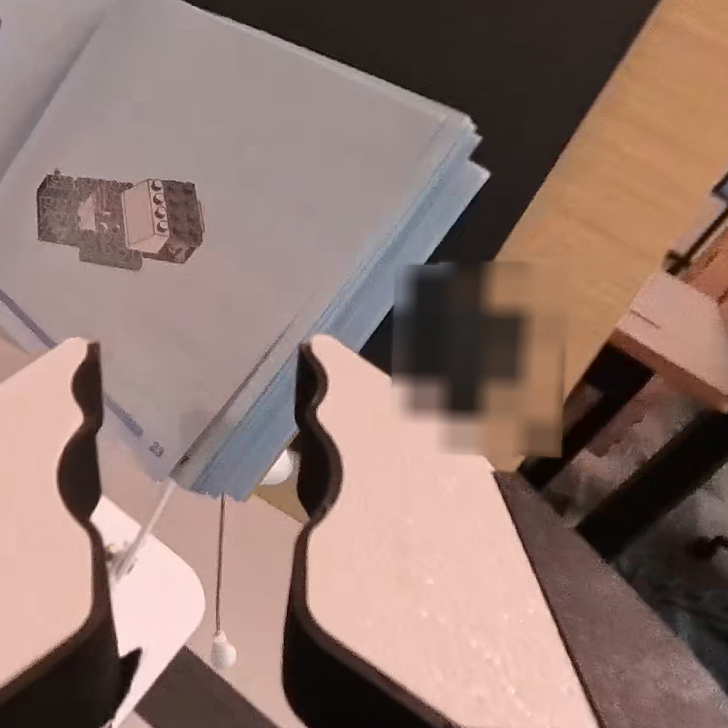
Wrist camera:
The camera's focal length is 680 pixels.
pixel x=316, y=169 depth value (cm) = 17
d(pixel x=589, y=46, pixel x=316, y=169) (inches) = 4
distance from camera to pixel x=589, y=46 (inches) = 9
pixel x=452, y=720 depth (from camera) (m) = 0.07
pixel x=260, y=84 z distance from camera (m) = 0.18
